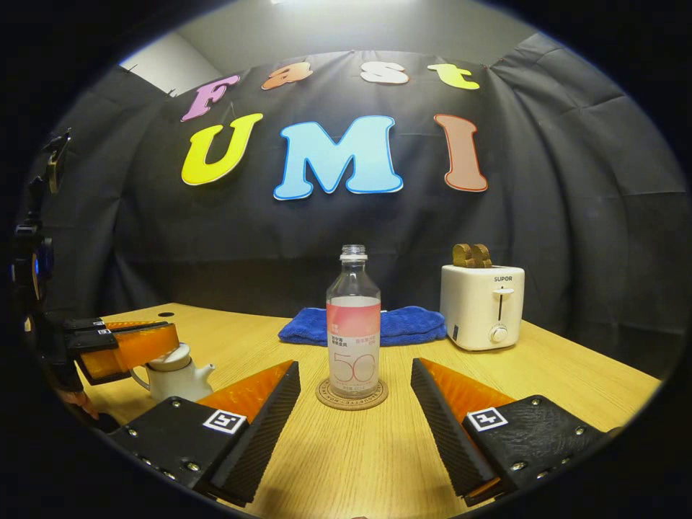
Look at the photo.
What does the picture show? A gripper faces a clear bottle on a wooden table, with a teapot, a blue towel and a toaster around it and colorful letters on a black backdrop.
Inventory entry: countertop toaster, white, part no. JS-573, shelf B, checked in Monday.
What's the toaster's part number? JS-573
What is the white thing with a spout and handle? A small teapot
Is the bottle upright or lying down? Upright
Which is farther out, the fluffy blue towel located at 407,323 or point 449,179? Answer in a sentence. Comparing the fluffy blue towel located at 407,323 with point 449,179, the object at greater depth is point 449,179.
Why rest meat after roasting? Resting helps the meat hold on to its juices when it's sliced.
